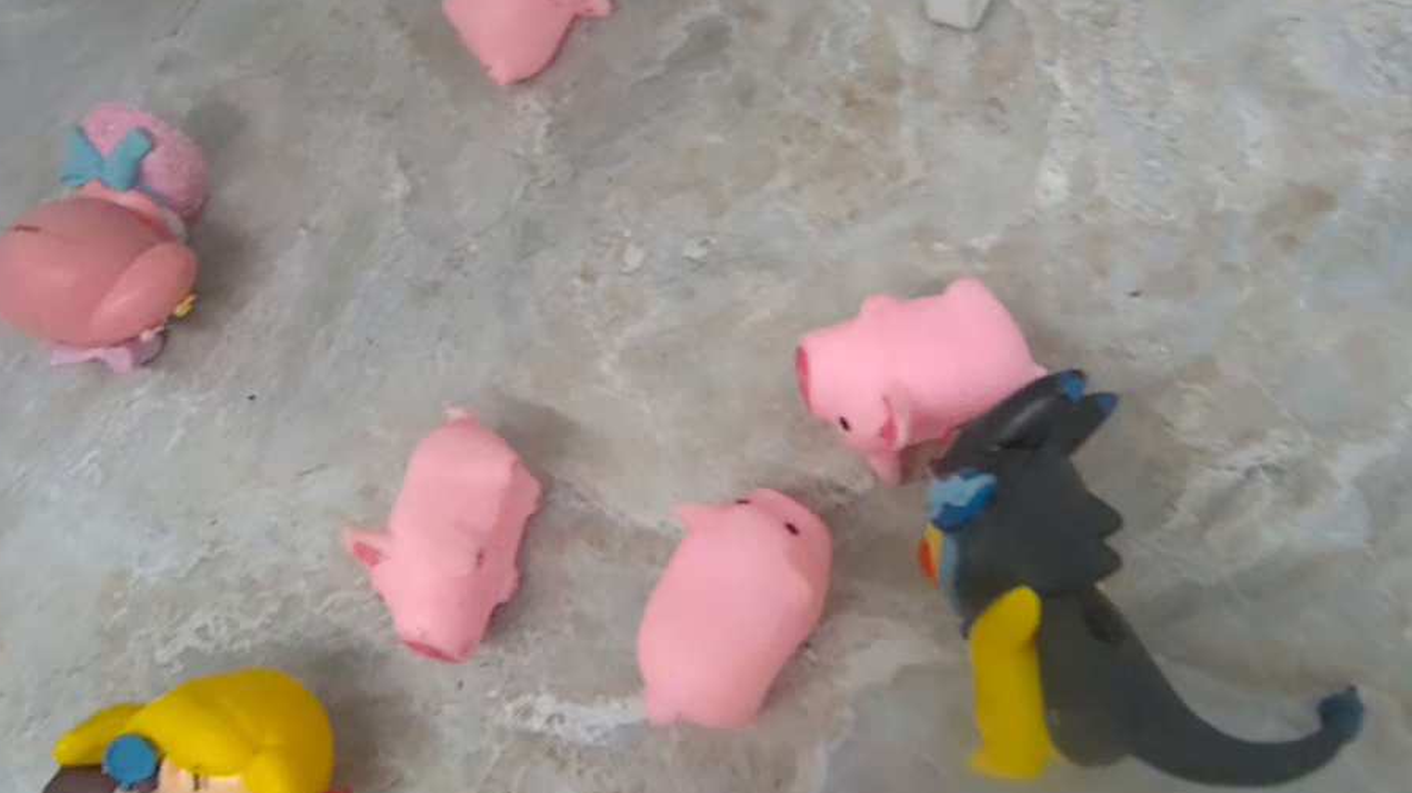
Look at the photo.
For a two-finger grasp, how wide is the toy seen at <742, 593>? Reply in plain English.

The width of the toy seen at <742, 593> is 1.2 inches.

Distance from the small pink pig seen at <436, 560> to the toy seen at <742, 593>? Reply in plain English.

distance from the toy seen at <742, 593> to the small pink pig seen at <436, 560> is roughly 2.5 inches

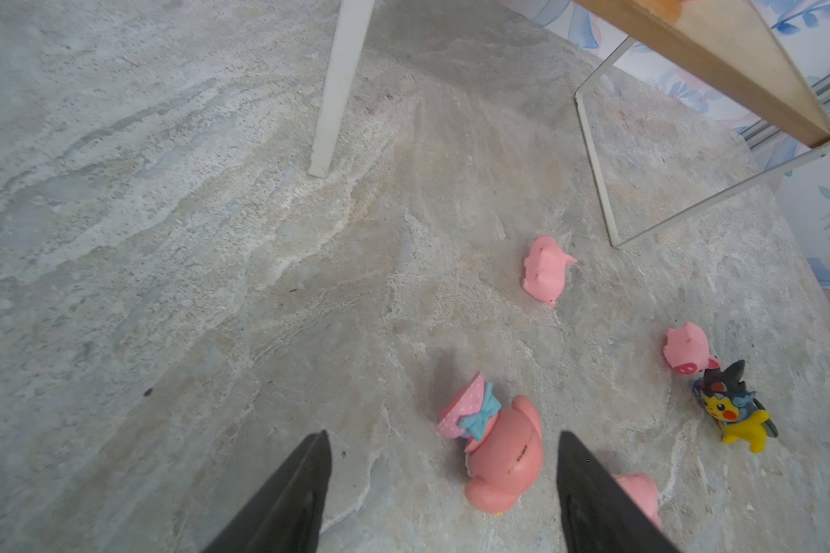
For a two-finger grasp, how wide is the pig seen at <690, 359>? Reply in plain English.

The width of the pig seen at <690, 359> is 1.5 inches.

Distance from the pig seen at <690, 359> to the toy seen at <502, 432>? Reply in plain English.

distance from the toy seen at <502, 432> to the pig seen at <690, 359> is roughly 7.9 inches

